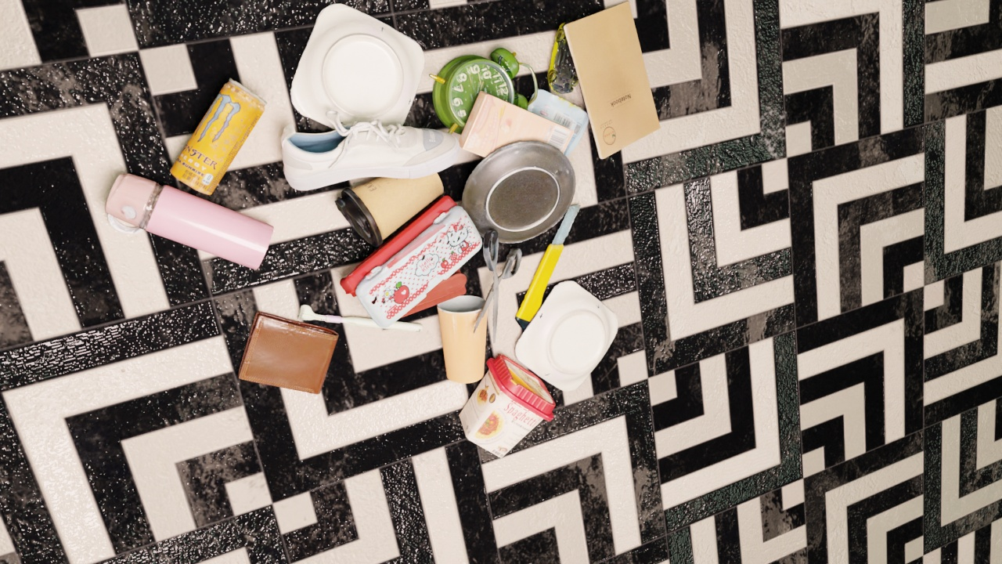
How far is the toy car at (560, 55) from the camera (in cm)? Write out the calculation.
Opposite edges: (558, 28), (572, 91)
True size across the line of sight ≈ 9.8 cm
Apparent size = √((572 - 558)² + (91 - 28)²) = 65 px
Focal length ≈ 720 px
Depth = focal length × true size / apparent size = 720 × 9.8 / 65 = 108.6 cm
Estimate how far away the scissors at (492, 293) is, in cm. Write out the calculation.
Opposite edges: (487, 232), (475, 331)
True size across the line of sight ≈ 15.2 cm
Apparent size = √((487 - 475)² + (331 - 232)²) = 100 px
Depth = focal length × true size / apparent size = 720 × 15.2 / 100 = 109.4 cm
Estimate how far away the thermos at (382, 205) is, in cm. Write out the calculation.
Opposite edges: (360, 236), (437, 173)
True size across the line of sight ≈ 14.2 cm
Apparent size = √((437 - 360)² + (236 - 173)²) = 99 px
Depth = focal length × true size / apparent size = 720 × 14.2 / 99 = 103.3 cm
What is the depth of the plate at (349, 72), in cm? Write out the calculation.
Opposite edges: (302, 52), (414, 97)
True size across the line of sight ≈ 16.7 cm
Apparent size = √((414 - 302)² + (97 - 52)²) = 121 px
Depth = focal length × true size / apparent size = 720 × 16.7 / 121 = 99.4 cm
